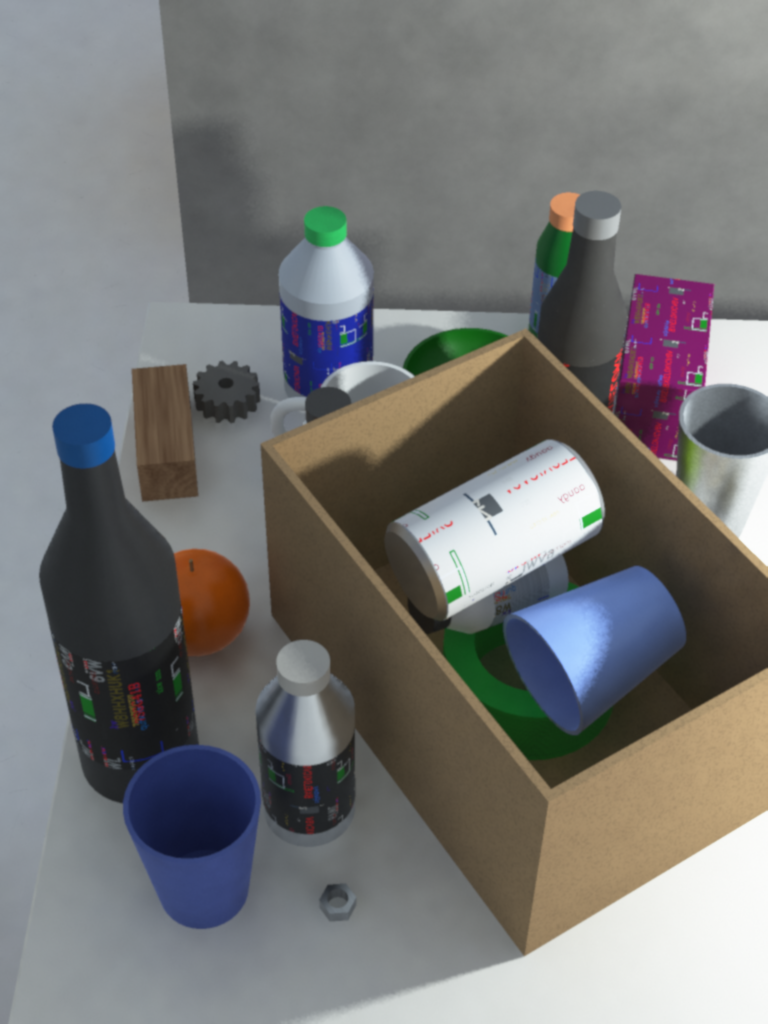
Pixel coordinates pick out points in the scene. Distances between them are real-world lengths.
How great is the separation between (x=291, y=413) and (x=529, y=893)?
477 mm

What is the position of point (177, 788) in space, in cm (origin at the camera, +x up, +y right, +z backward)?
(-16.2, -12.1, -97.9)

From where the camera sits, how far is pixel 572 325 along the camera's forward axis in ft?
3.71

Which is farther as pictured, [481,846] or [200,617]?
[200,617]

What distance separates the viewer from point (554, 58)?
4.786 feet

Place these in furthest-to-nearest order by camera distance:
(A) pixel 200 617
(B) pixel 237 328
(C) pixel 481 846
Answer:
(B) pixel 237 328 > (A) pixel 200 617 > (C) pixel 481 846

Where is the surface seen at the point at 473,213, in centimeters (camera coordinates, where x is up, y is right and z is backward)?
(28.4, 8.5, -158.8)

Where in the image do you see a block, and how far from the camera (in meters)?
[164,433], 1.210 meters

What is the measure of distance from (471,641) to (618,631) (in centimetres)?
12.2

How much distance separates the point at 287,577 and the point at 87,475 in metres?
0.25

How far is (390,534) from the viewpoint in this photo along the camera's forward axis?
3.256 feet

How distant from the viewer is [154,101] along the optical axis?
10.367 ft

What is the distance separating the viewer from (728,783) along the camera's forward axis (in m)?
0.98

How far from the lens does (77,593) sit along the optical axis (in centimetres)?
90.3

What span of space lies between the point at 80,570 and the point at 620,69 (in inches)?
31.41

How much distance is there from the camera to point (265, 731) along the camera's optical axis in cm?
95.6

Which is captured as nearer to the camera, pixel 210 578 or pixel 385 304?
pixel 210 578

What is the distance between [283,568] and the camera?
1.08m

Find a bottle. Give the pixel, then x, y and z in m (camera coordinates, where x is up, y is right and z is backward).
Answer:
(306, 748), at (-0.135, -0.044, -0.949)
